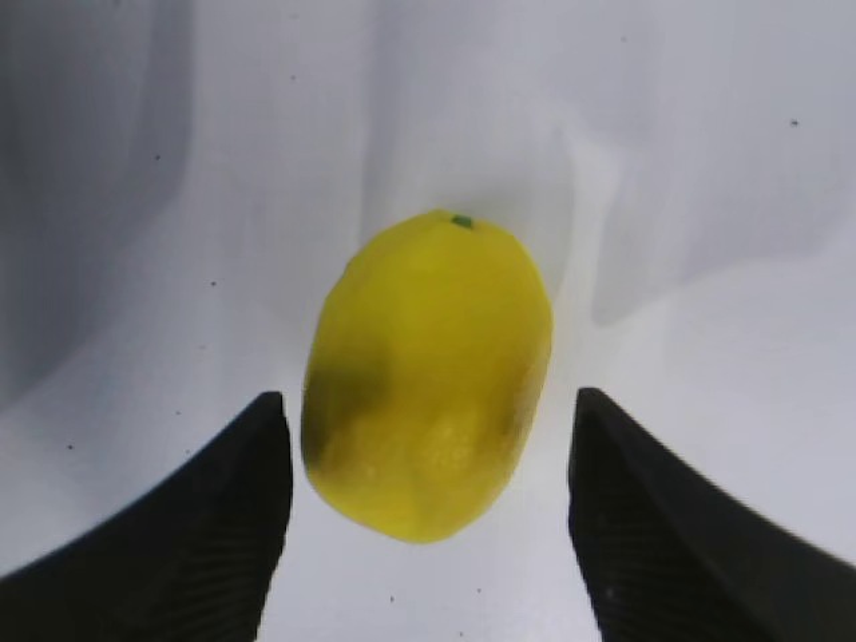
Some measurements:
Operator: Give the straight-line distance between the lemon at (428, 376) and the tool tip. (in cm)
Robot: 1.1 cm
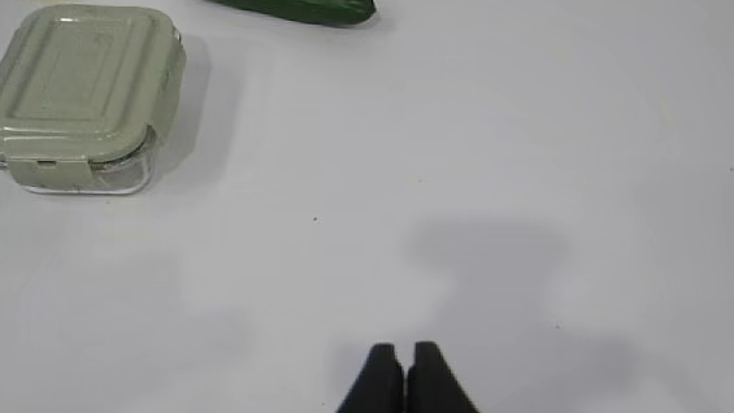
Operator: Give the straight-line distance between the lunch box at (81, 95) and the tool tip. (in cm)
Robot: 35.9 cm
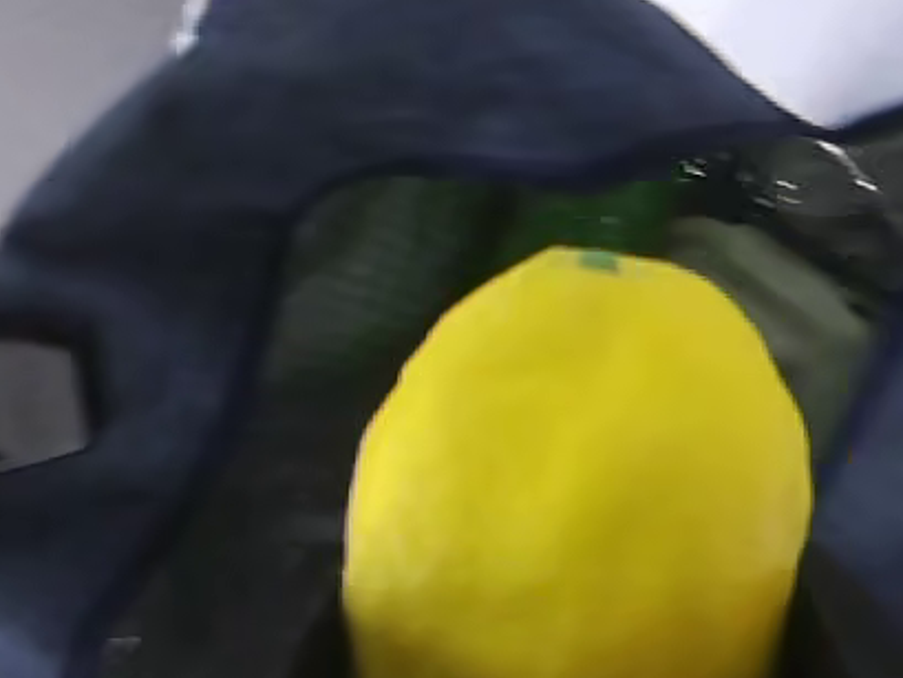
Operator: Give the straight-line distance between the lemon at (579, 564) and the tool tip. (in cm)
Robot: 3.1 cm
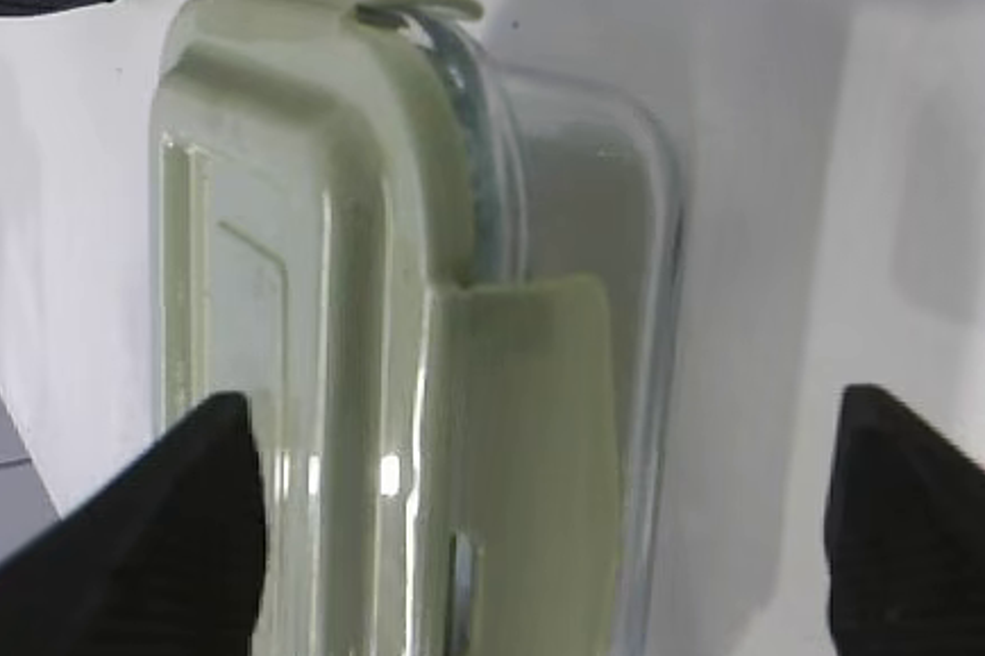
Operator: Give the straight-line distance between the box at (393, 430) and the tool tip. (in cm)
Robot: 2.9 cm
